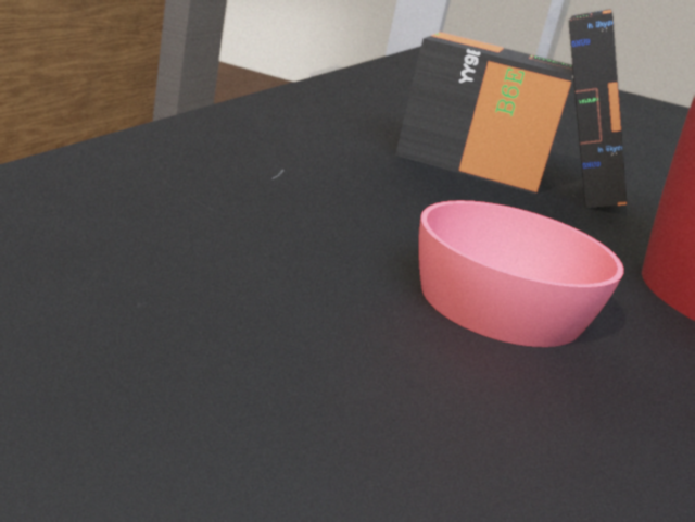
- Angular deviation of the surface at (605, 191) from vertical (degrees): 0
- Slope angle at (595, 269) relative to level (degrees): 79
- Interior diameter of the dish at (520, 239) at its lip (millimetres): 62
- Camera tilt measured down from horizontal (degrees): 23
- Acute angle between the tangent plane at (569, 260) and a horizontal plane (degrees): 77
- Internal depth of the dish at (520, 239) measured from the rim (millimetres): 21
